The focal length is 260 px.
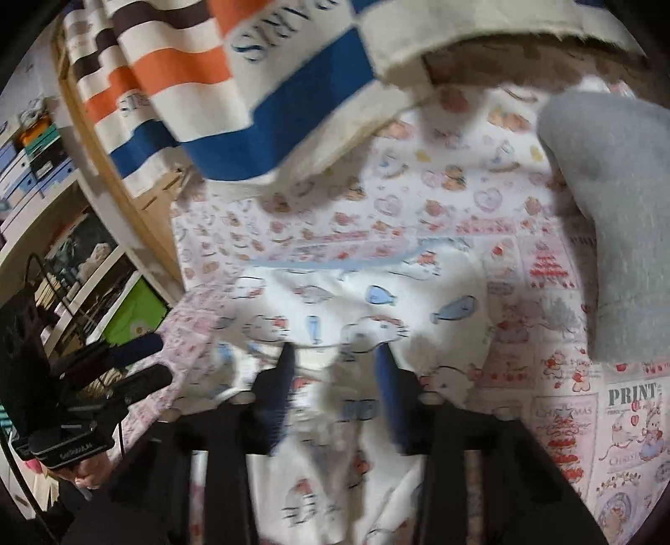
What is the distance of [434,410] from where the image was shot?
2.80 inches

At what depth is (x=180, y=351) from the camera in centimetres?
31.2

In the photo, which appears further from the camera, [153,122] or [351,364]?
[153,122]

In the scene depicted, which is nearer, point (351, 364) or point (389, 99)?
point (351, 364)

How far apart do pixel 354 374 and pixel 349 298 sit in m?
0.079

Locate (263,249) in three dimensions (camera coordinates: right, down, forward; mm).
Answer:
(-141, -66, 489)

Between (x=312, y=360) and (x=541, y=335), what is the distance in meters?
0.173

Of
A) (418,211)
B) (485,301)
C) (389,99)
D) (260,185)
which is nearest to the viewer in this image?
(485,301)

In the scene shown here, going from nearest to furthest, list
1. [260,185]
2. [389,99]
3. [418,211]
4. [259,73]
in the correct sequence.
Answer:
[259,73], [389,99], [260,185], [418,211]

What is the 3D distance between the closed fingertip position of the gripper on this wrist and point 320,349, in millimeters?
66

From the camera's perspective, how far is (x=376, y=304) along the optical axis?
20.3 cm

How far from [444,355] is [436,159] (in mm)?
212

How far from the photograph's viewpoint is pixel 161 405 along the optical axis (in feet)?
0.803

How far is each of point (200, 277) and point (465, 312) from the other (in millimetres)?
603

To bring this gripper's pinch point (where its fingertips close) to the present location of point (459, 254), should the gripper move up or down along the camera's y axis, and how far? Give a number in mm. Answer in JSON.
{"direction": "up", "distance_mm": 58}

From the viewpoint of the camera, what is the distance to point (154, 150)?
0.998 ft

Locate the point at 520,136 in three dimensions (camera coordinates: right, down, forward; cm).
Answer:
(18.8, -14.9, 17.9)

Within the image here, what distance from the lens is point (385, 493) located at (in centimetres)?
10.2

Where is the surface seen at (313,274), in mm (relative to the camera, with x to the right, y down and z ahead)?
(-24, -10, 275)

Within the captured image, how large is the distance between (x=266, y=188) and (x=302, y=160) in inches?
2.09

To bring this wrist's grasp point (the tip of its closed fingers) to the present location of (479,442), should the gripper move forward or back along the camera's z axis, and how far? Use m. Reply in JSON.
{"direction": "back", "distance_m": 0.070}

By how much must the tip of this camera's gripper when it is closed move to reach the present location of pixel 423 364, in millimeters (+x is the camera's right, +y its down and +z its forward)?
(53, 13, 15)

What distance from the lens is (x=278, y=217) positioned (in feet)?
1.345

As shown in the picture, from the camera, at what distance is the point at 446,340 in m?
0.142

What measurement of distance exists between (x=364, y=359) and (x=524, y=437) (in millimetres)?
121

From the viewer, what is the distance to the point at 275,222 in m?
0.420

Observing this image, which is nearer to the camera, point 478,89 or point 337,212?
point 478,89
